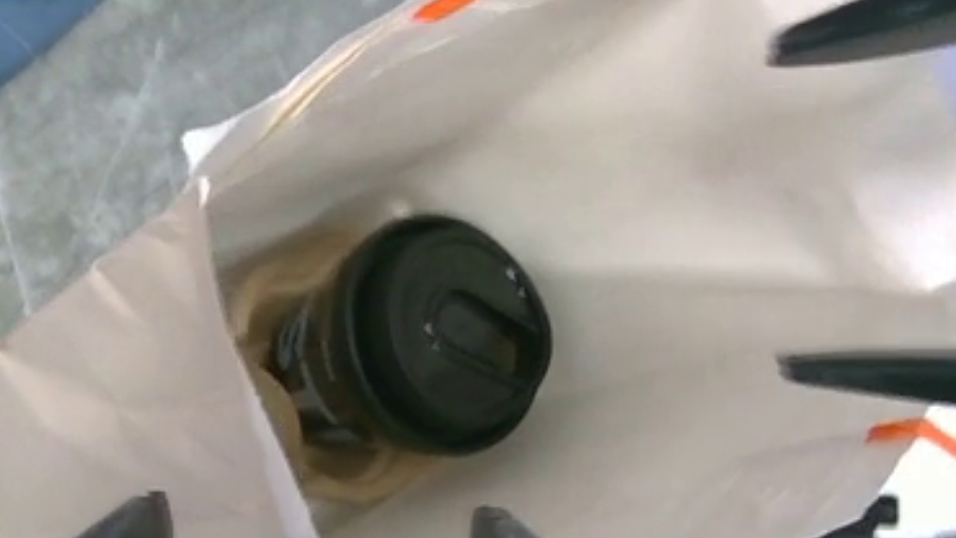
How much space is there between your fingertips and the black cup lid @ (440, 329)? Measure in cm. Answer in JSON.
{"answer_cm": 21.1}
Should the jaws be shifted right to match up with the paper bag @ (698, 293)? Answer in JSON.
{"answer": true}
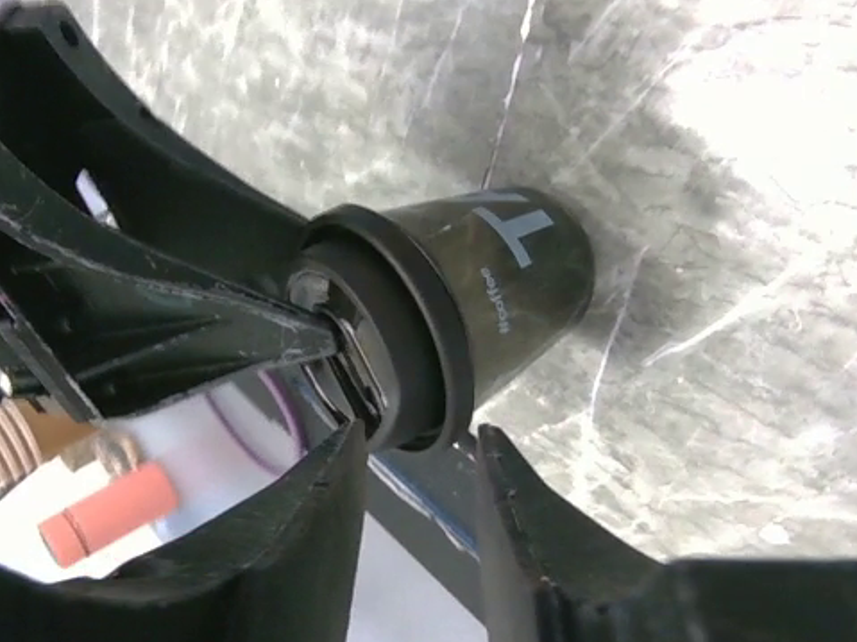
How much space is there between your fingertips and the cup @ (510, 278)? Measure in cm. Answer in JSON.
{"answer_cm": 9.7}
